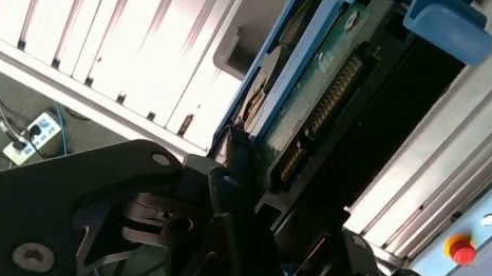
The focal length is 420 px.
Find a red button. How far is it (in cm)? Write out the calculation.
Position in the image: (461, 251)
Edge pixels: (453, 243), (472, 261)
Apparent size = √((472 - 453)² + (261 - 243)²) = 26 px
Real size ≈ 3.2 cm
Distance from the camera = focal length · real size / apparent size = 420 · 3.2 / 26 = 51.7 cm
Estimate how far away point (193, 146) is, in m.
0.52
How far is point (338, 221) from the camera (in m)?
0.12
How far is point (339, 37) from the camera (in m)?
0.13
